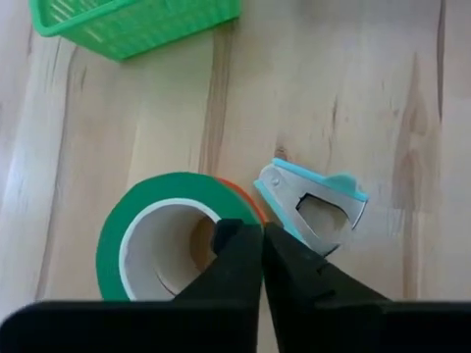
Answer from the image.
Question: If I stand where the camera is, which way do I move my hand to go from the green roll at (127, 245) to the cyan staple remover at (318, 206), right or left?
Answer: right

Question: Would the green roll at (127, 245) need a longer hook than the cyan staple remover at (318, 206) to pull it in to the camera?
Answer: no

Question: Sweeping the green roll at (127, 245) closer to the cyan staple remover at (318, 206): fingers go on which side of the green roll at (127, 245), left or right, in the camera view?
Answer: left

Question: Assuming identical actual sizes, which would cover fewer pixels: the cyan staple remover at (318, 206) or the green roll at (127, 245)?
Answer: the cyan staple remover

